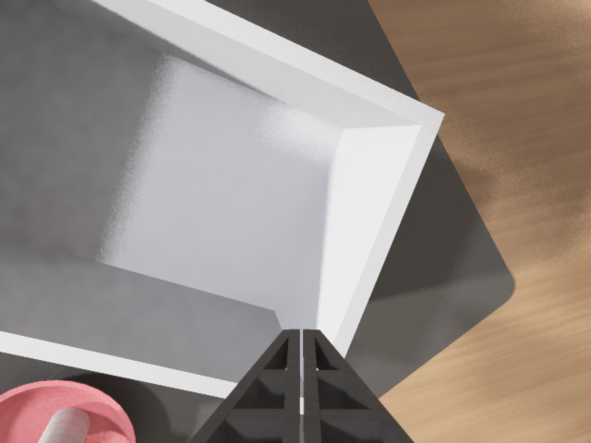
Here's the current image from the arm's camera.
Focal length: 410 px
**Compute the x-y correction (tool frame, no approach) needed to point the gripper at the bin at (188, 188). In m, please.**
Left by 0.06 metres, up by 0.02 metres

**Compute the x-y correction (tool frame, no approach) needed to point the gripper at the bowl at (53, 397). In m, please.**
Left by 0.13 metres, down by 0.09 metres

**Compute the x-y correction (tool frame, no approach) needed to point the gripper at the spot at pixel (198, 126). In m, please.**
Left by 0.05 metres, up by 0.05 metres

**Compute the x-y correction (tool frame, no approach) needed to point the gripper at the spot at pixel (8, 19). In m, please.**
Left by 0.13 metres, up by 0.10 metres

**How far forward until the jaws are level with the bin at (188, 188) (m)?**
0.11 metres

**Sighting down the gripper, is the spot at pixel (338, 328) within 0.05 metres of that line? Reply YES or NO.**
YES

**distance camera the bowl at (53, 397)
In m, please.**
0.22 metres

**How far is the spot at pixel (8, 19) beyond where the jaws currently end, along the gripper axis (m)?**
0.10 metres

